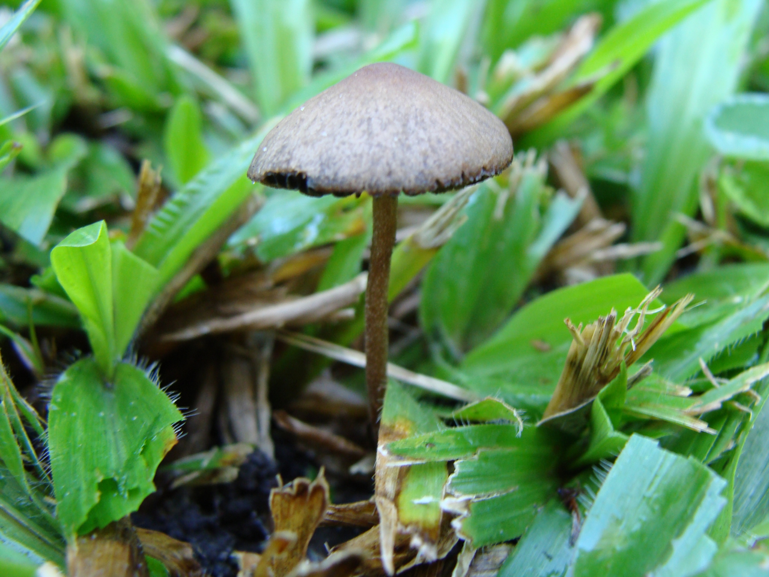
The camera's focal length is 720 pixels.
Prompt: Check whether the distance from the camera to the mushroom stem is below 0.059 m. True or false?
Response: False

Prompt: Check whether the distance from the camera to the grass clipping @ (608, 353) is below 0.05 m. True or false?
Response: False

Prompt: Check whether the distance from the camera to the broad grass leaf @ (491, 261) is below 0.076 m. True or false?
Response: False

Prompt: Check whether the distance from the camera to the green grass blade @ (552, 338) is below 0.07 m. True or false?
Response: False

